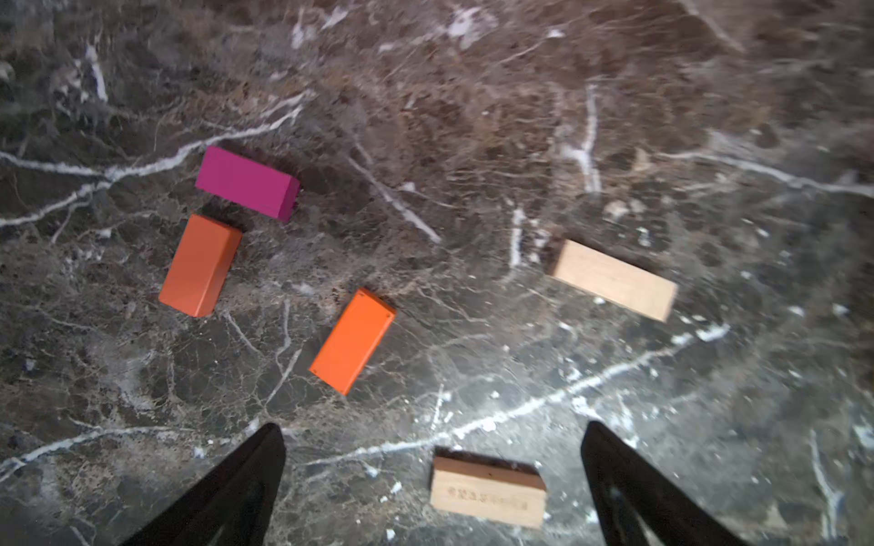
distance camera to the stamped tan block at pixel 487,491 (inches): 7.8
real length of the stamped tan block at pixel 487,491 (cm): 7.4
